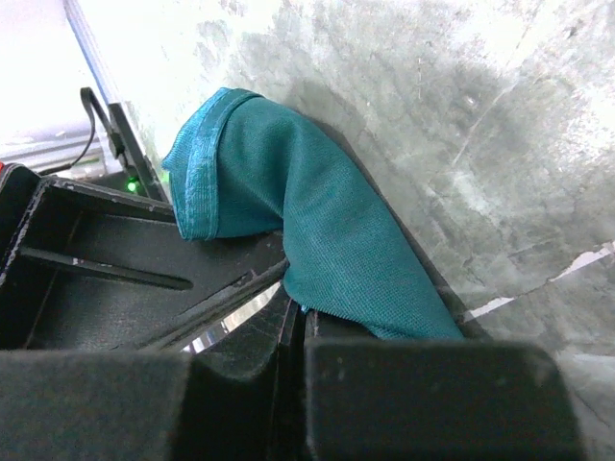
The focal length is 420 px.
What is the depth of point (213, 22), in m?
0.169
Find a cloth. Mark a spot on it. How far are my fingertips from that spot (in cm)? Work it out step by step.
Where the fingertips would meet: at (311, 281), depth ≈ 14.9 cm
Cloth: at (264, 177), depth ≈ 12.0 cm
Forward = object depth - fingertip depth = 12.0 - 14.9 = -2.9 cm
Right of the fingertips ≈ -1.2 cm
Down from the fingertips ≈ -3.3 cm
Distance = sqrt(forward^2 + right^2 + down^2) = sqrt((-2.9)^2 + (-1.2)^2 + (-3.3)^2) = 4.6 cm
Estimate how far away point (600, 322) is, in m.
0.074
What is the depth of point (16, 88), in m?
0.567
